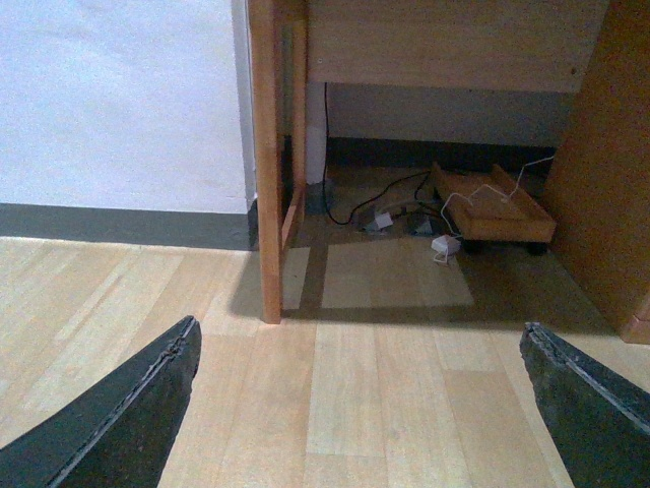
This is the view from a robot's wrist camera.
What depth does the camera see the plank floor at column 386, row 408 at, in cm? approximately 67.4 centimeters
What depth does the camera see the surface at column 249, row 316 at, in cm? approximately 86.5 centimeters
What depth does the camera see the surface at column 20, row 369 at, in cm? approximately 71.9 centimeters
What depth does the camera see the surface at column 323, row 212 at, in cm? approximately 131.2 centimeters
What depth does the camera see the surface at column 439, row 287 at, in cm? approximately 98.3 centimeters
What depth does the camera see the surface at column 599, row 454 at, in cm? approximately 7.6 centimeters
